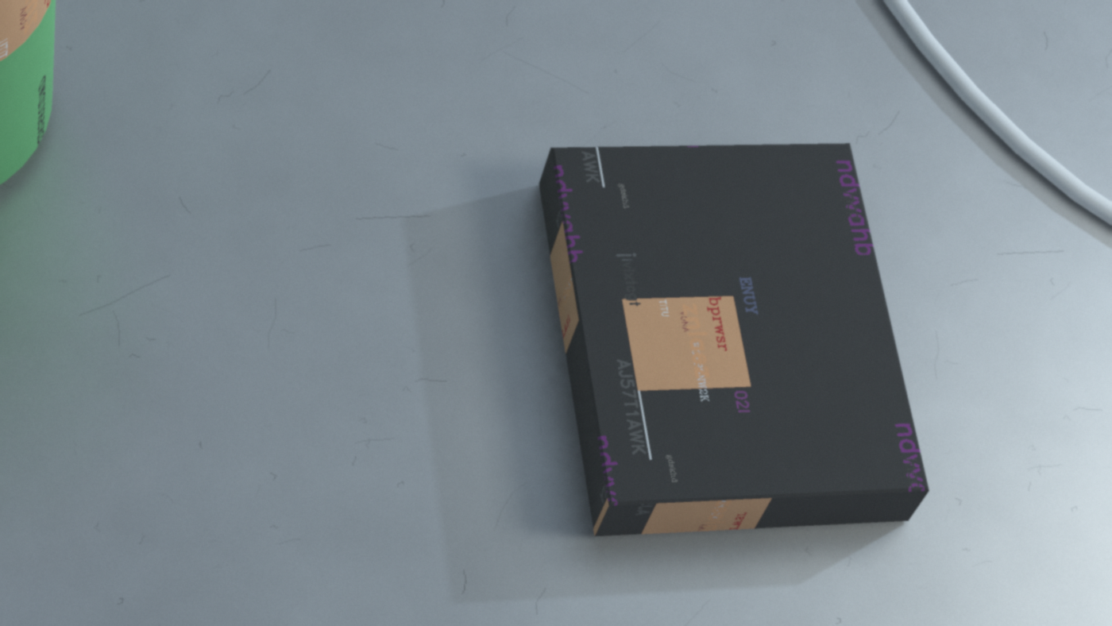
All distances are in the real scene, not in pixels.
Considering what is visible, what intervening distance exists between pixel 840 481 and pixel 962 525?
4.9cm

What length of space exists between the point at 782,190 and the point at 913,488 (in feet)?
0.340

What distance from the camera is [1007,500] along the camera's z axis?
774 millimetres

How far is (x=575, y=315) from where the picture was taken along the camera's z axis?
75.7 centimetres

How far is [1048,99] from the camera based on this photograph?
854 millimetres

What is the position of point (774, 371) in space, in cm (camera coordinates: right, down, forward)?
(6.4, 1.7, 75.6)

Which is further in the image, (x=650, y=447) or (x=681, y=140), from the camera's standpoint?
(x=681, y=140)

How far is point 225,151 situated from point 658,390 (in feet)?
0.500

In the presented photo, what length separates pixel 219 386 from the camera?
2.443ft

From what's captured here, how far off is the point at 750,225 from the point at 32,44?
0.714 feet

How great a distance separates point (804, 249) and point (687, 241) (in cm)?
3.6

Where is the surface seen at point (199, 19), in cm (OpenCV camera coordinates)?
(-11.1, -9.1, 80.7)

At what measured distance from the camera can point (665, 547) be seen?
0.745 m

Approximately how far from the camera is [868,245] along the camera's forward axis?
30.88 inches

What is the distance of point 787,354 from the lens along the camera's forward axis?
0.759 m

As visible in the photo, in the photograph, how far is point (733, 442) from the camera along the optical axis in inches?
29.19

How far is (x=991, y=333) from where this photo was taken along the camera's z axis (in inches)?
31.62

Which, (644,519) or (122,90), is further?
(122,90)

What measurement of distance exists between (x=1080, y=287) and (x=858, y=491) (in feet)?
0.411

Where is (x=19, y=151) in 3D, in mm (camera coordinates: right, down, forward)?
(-156, -47, 753)
